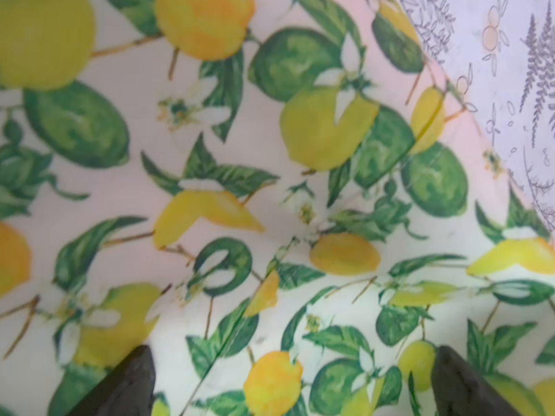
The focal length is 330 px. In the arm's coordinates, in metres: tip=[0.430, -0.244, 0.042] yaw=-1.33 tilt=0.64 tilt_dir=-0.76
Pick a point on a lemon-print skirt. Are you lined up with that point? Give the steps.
Lemon-print skirt: pixel (164, 143)
Spot straight below the gripper: (270, 325)
Error right in the picture ≈ -0.030 m
Error up in the picture ≈ 0.058 m
Picture right, in the arm's axes = (cos(yaw), sin(yaw)) = (cos(-1.33), sin(-1.33)) = (0.238, -0.971)
Picture up, in the arm's axes = (-sin(yaw), cos(yaw)) = (0.971, 0.238)
Move = error right × picture right + error up × picture up = -0.030 × (0.238, -0.971) + 0.058 × (0.971, 0.238) = (0.049, 0.043) m
New position = tip + move = (0.430, -0.244) + (0.049, 0.043) = (0.479, -0.201) m
Distance to move = √(0.049² + 0.043²) = 0.065 m
Lined up (within 0.02 m)? 0.065 ≥ 0.02, so no
